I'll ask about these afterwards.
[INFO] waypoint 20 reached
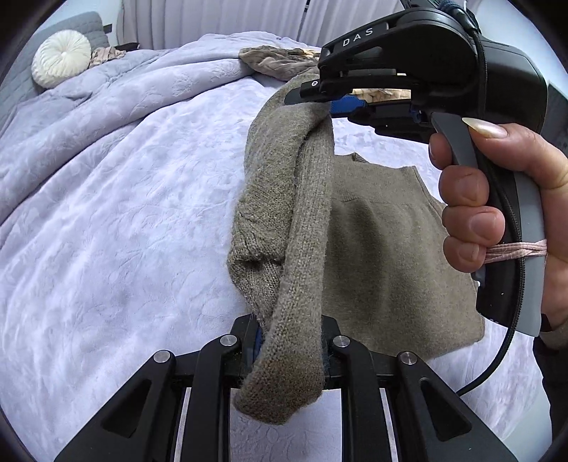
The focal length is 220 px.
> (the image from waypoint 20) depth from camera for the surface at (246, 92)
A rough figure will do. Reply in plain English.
Relative to the camera, the surface at (246, 92) sits at a depth of 42 cm.
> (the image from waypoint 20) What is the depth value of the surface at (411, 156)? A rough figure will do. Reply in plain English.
The surface at (411, 156) sits 37 cm from the camera.
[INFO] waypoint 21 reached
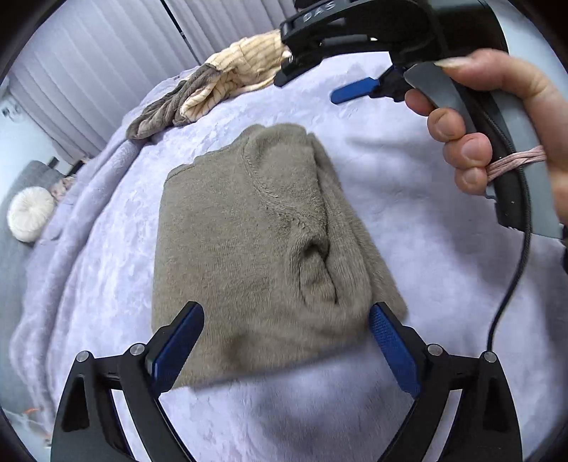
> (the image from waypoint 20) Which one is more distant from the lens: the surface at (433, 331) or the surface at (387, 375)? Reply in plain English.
Checking the surface at (433, 331) against the surface at (387, 375), the farther from the camera turns out to be the surface at (433, 331).
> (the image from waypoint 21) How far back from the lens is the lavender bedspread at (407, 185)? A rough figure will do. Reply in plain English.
The image puts the lavender bedspread at (407, 185) at a depth of 18 cm.
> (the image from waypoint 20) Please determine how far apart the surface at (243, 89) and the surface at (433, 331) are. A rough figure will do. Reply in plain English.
In the real scene, the surface at (243, 89) and the surface at (433, 331) are separated by 57 cm, point to point.
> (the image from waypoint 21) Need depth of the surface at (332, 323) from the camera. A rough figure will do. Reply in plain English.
The image puts the surface at (332, 323) at a depth of 13 cm.
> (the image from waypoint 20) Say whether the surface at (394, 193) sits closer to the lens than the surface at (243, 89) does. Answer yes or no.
yes
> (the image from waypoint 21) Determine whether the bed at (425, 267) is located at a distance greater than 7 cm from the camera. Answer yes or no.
yes
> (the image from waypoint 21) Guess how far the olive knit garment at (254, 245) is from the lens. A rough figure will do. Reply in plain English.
Measured from the camera, the olive knit garment at (254, 245) is 17 cm away.
